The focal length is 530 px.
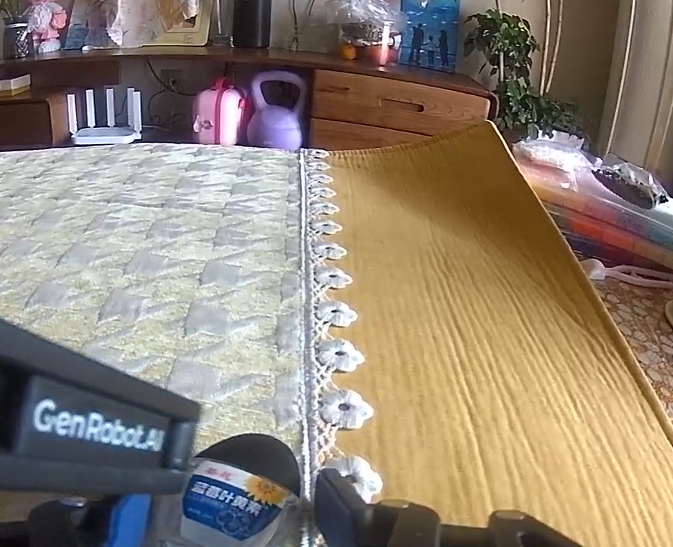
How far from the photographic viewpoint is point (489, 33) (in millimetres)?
1477

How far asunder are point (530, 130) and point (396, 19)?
513 millimetres

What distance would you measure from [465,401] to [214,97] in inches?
57.40

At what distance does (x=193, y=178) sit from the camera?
41.5cm

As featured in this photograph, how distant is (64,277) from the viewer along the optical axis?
26.1cm

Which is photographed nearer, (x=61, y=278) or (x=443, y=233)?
(x=61, y=278)

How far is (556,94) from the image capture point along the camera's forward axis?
1515 millimetres

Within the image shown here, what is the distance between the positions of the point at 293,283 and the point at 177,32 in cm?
161.2

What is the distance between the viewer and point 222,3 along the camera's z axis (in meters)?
1.578

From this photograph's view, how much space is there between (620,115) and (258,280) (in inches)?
60.02

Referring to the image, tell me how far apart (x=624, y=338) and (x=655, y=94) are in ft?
4.538

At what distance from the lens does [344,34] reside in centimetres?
150.6

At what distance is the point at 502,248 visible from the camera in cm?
36.2

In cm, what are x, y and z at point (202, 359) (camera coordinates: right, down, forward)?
(-5.6, 3.6, 21.6)

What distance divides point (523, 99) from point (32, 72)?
1.579 m

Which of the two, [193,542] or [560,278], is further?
[560,278]

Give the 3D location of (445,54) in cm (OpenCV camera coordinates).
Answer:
(38.2, -73.2, 164.2)

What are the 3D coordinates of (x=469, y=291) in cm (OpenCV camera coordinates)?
(7.8, 0.9, 30.5)

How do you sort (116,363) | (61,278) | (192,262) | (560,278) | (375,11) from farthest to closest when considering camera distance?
1. (375,11)
2. (560,278)
3. (192,262)
4. (61,278)
5. (116,363)

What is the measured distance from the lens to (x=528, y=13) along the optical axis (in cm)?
142.9

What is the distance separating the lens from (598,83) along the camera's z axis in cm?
147.8

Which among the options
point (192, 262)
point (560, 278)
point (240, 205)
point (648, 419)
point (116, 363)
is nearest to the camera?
point (116, 363)

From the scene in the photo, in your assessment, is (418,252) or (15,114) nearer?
(418,252)
